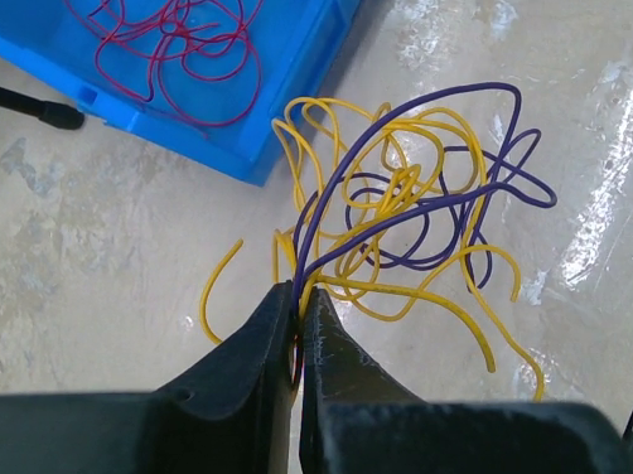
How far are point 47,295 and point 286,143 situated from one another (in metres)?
0.22

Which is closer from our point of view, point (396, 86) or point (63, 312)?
point (396, 86)

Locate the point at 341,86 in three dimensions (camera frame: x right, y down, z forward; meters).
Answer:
(0.016, -0.097, 0.312)

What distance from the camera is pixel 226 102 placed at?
331 mm

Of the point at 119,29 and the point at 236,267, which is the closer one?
the point at 236,267

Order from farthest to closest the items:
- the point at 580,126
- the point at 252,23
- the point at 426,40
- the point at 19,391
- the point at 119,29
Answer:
the point at 19,391 > the point at 119,29 > the point at 252,23 > the point at 426,40 > the point at 580,126

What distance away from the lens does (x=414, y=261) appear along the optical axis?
0.30 meters

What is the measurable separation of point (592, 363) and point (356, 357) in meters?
0.24

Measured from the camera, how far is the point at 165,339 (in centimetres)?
34.5

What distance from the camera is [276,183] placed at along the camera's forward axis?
0.32 metres

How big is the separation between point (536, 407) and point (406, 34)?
0.997 ft

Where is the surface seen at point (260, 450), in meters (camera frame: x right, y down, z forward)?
(-0.007, 0.027, 0.062)

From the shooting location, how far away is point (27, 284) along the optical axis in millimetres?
378

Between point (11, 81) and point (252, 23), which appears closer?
point (252, 23)

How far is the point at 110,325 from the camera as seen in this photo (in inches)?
14.07

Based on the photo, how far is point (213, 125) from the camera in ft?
1.09

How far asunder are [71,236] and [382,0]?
0.911 feet

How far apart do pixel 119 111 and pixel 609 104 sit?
0.26m

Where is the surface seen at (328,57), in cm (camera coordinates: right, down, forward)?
(0.7, -10.6, 28.6)

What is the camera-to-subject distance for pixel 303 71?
0.27 m

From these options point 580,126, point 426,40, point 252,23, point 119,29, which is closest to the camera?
point 580,126

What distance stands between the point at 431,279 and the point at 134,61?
258 mm

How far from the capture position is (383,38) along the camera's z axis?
30.5 centimetres
